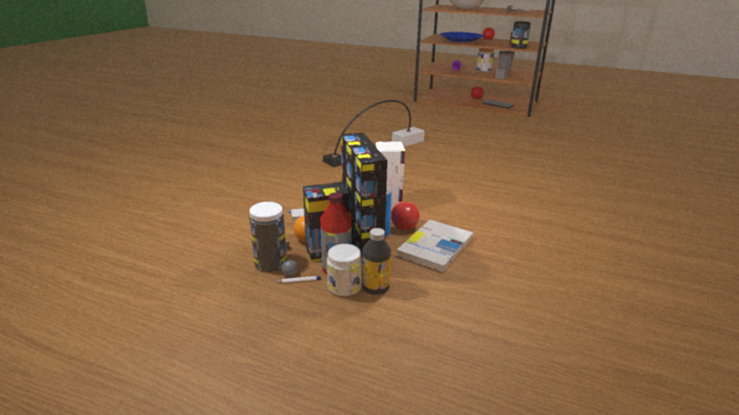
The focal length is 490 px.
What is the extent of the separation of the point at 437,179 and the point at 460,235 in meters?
0.41

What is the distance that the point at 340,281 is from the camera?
1046mm

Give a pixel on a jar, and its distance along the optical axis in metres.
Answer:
[344,270], 1.032 metres

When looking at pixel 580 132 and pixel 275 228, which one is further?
pixel 580 132

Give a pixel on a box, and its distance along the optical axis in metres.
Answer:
(364, 186), 1.041 metres

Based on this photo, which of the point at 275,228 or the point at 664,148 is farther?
the point at 664,148

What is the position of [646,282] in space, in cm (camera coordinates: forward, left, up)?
(113.7, -64.2, -17.3)

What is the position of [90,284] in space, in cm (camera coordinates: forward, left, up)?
(109.5, 62.4, -17.2)

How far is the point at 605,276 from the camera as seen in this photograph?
115.5cm

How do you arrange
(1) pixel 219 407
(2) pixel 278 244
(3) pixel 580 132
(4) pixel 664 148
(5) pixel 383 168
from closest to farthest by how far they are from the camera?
(1) pixel 219 407, (5) pixel 383 168, (2) pixel 278 244, (4) pixel 664 148, (3) pixel 580 132

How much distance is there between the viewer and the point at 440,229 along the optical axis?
1.30 meters

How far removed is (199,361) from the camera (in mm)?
894

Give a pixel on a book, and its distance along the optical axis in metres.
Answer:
(435, 245), 1.228 metres

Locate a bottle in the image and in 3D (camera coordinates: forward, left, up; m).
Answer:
(376, 263), at (1.040, -0.015, -0.120)

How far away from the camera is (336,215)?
107.3cm

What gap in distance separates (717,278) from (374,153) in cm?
86.1

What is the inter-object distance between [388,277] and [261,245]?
11.66 inches

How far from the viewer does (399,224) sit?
130.1cm

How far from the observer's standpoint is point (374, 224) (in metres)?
1.09

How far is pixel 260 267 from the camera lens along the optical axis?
1.14 m

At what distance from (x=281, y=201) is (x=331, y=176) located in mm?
235
